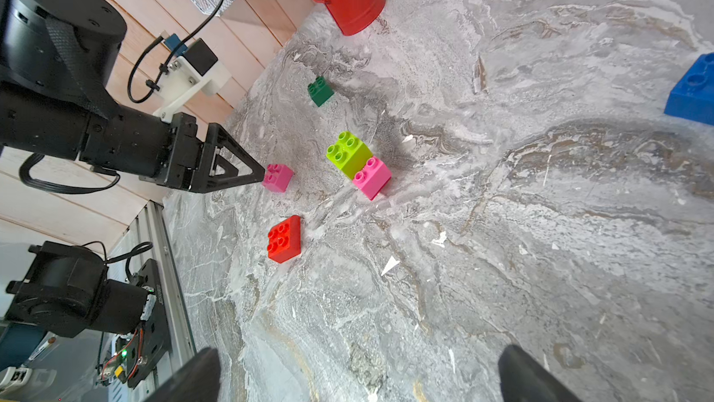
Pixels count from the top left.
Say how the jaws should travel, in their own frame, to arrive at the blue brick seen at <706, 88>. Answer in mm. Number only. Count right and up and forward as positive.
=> 210, 64, 126
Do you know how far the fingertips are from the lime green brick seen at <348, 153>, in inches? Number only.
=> 8.0
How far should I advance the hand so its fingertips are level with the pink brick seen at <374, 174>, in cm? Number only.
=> 19.2
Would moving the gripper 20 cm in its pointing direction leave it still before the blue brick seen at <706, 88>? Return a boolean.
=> False
